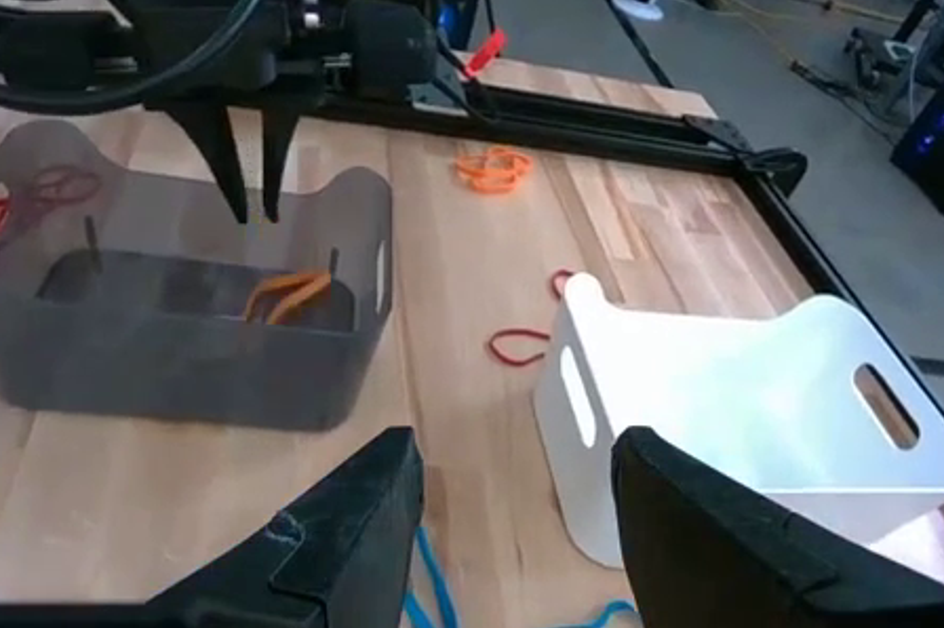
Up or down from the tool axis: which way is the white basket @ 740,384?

Down.

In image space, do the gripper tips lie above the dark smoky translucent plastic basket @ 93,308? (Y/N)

N.

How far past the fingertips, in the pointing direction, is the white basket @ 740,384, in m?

Around 0.316 m.

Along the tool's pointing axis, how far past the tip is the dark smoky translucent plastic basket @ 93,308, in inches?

Around 6.7 in.

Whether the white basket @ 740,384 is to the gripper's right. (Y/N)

Y.

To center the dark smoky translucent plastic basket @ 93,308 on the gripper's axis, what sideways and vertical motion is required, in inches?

Left 6.4 in / down 1.1 in.

